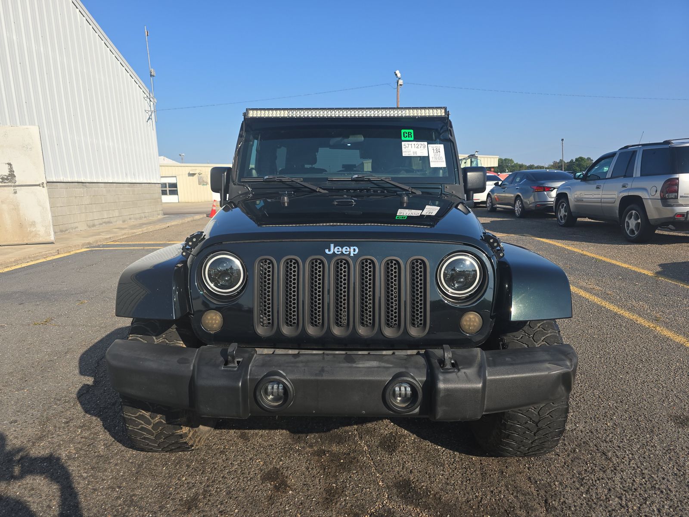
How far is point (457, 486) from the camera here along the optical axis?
229 centimetres

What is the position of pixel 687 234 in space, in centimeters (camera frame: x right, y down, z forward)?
(722, -51, 998)

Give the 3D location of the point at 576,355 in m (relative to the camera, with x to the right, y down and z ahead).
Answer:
(1.01, 0.42, 2.07)

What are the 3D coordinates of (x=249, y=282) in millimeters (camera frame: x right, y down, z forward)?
(-435, 109, 2174)

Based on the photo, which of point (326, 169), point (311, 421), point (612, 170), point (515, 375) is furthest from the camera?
point (612, 170)

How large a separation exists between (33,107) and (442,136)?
11674mm

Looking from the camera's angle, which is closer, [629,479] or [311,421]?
[629,479]

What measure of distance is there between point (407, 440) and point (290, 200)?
1553mm

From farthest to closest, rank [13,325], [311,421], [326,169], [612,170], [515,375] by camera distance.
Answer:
[612,170] → [13,325] → [326,169] → [311,421] → [515,375]

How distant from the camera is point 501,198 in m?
15.5

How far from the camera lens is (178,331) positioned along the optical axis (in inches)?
95.6

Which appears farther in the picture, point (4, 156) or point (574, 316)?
point (4, 156)

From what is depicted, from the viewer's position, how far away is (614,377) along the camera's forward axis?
11.2 feet

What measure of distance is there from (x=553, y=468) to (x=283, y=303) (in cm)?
161

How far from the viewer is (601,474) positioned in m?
2.34

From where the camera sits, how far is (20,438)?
2.69m

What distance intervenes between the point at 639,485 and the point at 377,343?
1.42 m

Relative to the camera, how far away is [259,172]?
3555mm

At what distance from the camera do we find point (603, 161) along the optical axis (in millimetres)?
10016

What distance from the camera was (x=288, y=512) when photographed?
2.12 meters

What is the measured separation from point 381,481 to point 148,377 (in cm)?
122

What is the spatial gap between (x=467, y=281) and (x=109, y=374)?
167cm

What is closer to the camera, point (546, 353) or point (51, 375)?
point (546, 353)
